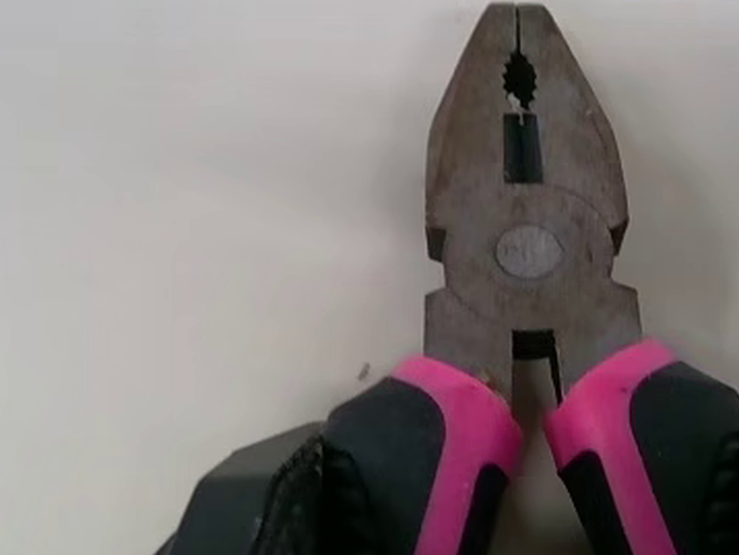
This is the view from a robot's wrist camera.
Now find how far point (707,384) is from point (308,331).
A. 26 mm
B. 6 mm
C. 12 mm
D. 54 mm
D
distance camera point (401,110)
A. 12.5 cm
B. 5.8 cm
A
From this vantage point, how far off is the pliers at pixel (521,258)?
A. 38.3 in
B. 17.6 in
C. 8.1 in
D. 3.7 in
D
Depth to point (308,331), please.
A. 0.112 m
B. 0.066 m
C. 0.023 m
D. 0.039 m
A
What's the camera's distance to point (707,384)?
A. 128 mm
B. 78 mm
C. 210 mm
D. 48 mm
B
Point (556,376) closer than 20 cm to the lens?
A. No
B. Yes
B
